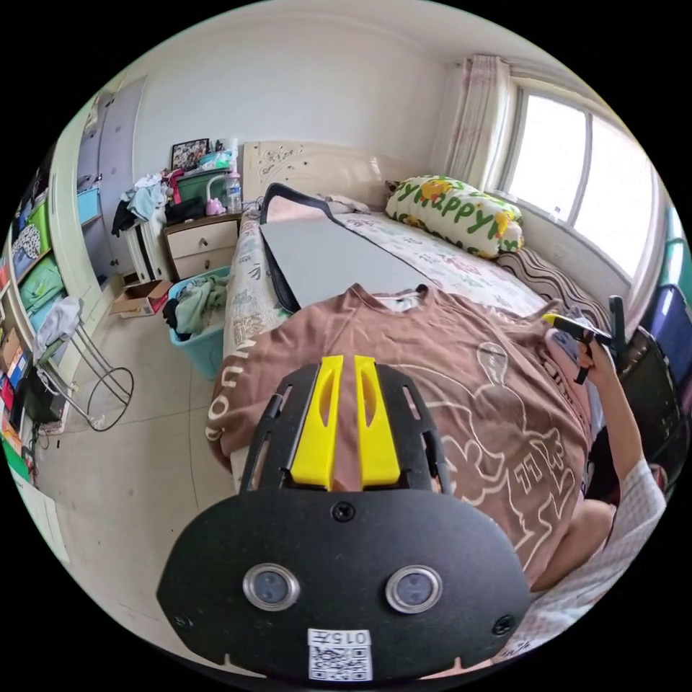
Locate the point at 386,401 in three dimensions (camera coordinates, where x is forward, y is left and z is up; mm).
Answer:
(89, -17, -22)

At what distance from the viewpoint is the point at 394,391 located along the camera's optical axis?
9.4 centimetres

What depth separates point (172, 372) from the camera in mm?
788

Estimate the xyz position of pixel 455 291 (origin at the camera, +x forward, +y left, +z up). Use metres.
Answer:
(0.636, -0.378, 0.215)

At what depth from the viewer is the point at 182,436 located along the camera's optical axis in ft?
2.000

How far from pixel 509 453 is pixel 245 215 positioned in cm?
171.9

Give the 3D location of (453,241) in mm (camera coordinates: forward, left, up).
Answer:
(1259, -784, 827)

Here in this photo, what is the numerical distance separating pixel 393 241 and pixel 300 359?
94.3 cm

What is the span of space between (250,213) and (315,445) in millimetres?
1598

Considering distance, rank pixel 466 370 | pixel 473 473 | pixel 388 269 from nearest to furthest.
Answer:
1. pixel 473 473
2. pixel 466 370
3. pixel 388 269

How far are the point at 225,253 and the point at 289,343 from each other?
1.347m

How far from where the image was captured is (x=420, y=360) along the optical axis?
1.139ft

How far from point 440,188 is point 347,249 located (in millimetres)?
1188

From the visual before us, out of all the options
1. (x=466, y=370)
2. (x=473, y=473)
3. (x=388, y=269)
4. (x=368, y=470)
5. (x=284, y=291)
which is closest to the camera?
(x=368, y=470)

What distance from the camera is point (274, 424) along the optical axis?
0.078m

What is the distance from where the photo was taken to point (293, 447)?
69mm

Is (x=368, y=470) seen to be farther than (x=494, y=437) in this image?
No

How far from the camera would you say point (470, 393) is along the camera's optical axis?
0.304 meters

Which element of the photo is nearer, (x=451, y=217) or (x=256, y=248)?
(x=256, y=248)

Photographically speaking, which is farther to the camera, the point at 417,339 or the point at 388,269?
the point at 388,269

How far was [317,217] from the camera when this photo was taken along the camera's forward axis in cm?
120.7

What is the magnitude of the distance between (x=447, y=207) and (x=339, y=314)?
1.440m

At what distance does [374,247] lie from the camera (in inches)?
32.22
